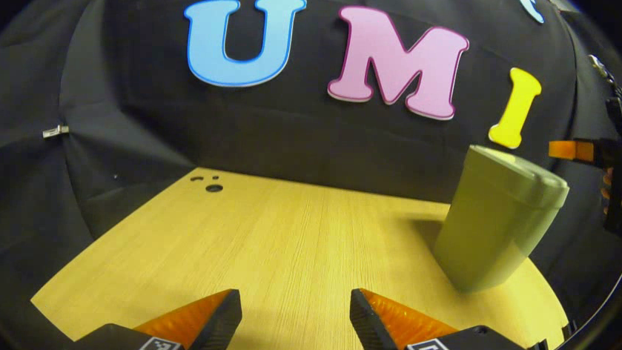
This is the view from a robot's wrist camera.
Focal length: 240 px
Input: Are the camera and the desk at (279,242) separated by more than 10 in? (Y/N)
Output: Y.
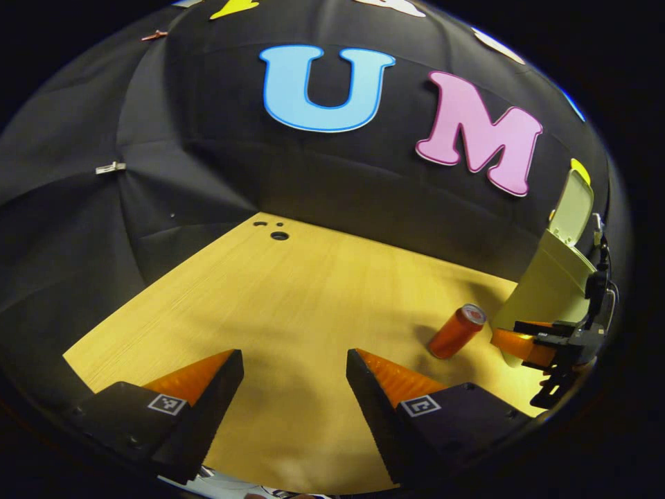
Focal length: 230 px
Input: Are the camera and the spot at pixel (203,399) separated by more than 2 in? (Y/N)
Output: Y.
